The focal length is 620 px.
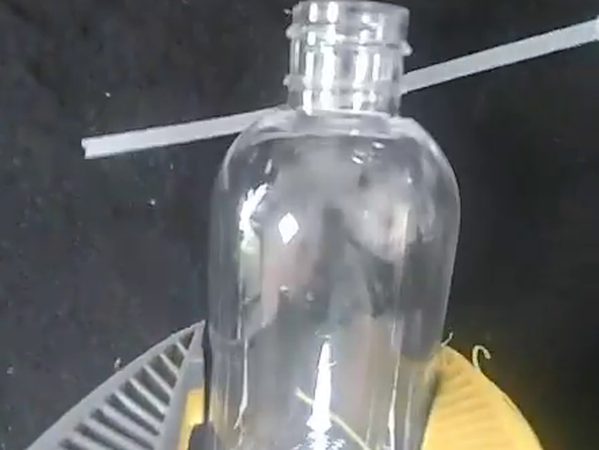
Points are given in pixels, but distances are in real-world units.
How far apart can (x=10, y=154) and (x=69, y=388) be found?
60 mm

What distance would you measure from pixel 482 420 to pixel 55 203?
0.10m

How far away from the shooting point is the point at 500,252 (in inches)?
5.24

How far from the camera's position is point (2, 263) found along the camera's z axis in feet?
0.49

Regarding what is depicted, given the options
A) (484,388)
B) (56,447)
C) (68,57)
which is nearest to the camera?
(56,447)

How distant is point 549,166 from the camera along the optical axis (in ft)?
0.42

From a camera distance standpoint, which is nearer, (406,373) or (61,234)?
(406,373)

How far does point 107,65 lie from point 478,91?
0.08 meters

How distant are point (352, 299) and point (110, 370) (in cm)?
8.2

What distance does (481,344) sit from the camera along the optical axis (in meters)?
0.14

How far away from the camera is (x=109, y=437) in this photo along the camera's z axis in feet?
0.30

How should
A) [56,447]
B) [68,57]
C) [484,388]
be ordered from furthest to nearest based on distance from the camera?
[68,57] > [484,388] > [56,447]

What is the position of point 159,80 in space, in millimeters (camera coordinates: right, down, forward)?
(-30, -31, 132)

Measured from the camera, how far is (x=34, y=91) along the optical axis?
0.14 metres

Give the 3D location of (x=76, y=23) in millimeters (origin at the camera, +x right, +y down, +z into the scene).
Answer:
(-47, -42, 132)

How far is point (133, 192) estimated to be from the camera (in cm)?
14.0

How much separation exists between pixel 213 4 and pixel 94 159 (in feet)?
0.14

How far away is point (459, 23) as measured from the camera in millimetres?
123

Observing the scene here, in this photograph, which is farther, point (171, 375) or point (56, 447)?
point (171, 375)

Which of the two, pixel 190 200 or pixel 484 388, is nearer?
pixel 484 388

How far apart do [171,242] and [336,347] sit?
5.9 centimetres

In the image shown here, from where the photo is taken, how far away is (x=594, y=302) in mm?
133

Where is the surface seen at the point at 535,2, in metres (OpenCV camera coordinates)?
(0.045, -0.042, 0.120)
